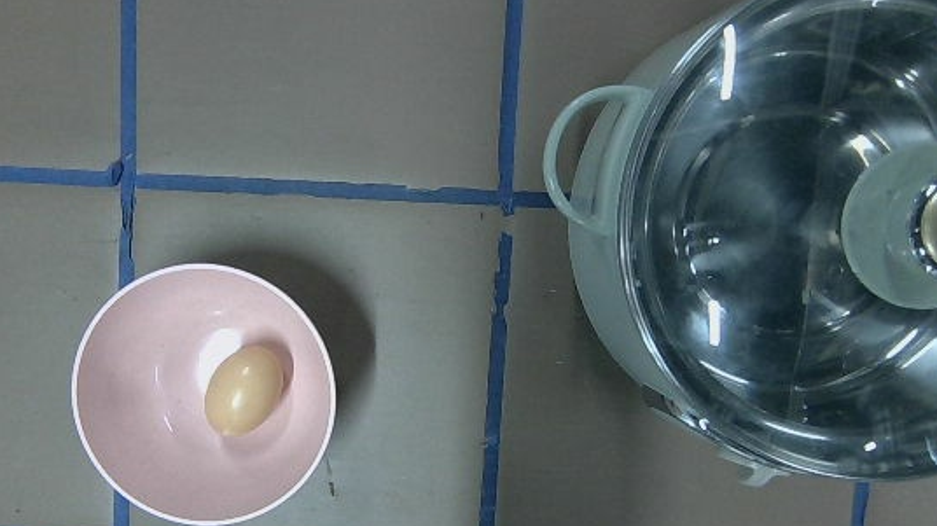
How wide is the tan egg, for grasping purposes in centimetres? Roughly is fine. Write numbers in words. six centimetres
